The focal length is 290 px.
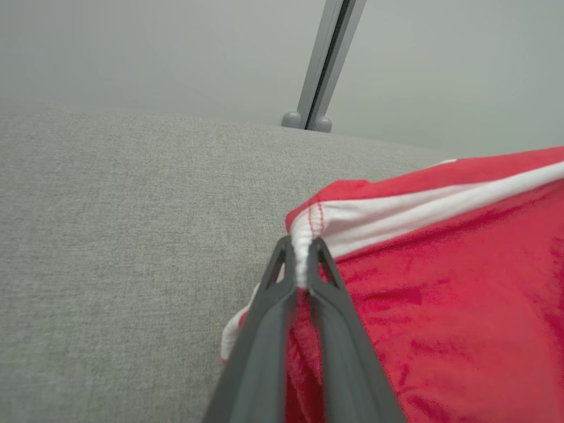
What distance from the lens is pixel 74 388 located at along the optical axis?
106 mm

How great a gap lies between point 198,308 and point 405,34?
618 mm

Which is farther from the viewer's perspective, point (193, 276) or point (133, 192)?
point (133, 192)

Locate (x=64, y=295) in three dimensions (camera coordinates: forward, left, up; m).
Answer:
(0.130, 0.096, -0.037)

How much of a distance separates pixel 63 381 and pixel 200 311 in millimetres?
54

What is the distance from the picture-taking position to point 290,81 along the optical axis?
58.3 cm

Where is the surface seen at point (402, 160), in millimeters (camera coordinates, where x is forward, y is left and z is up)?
(302, -129, 55)

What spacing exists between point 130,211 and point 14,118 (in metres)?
0.14

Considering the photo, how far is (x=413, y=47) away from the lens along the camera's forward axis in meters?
0.56

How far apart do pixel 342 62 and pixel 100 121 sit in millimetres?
471

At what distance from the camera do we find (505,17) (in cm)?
52.6

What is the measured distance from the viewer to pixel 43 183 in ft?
0.58

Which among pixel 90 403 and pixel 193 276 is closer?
pixel 90 403

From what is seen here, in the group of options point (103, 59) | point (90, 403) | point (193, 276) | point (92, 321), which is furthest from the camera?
point (103, 59)

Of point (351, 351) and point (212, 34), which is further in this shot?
point (212, 34)

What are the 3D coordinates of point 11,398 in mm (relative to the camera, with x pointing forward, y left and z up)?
(100, 96, -66)

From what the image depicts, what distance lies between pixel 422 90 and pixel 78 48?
65.6 centimetres

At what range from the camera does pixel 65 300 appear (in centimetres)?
12.9

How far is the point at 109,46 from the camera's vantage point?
0.50 m

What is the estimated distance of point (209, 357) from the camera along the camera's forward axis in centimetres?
12.1

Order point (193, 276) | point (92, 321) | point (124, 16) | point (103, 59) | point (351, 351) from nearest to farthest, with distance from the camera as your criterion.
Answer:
point (351, 351), point (92, 321), point (193, 276), point (124, 16), point (103, 59)

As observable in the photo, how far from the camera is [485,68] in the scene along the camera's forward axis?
59.7 cm

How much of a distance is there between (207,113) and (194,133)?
1.231 feet
